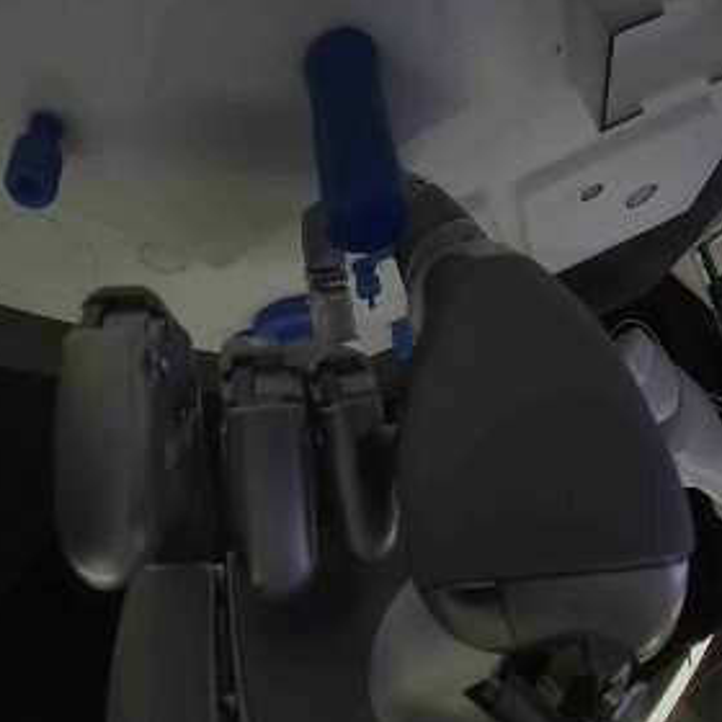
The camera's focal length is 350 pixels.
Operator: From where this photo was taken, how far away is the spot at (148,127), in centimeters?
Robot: 6.9
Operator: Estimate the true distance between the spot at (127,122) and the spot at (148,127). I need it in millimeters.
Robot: 5
